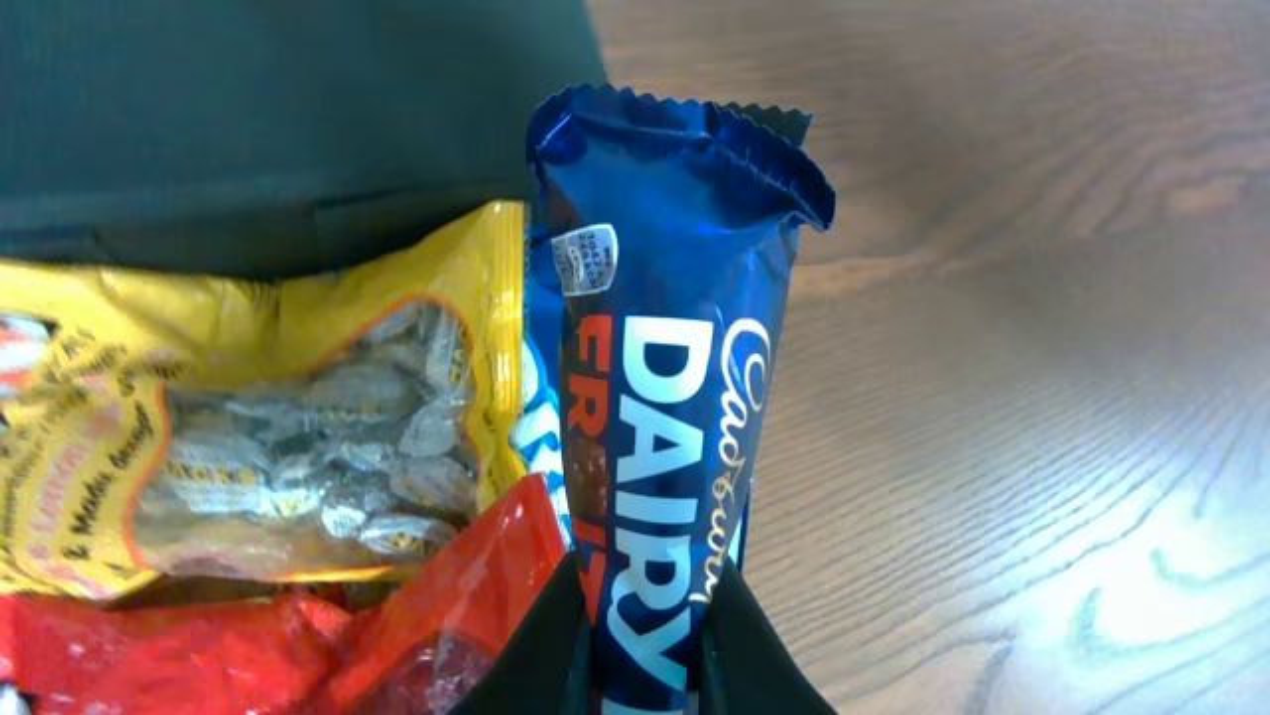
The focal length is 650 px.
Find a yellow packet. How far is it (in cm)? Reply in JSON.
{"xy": [258, 433], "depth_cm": 14.6}
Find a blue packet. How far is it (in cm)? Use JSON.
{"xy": [681, 191], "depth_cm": 6.7}
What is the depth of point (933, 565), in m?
0.297
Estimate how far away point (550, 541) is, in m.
0.145
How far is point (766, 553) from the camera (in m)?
0.263
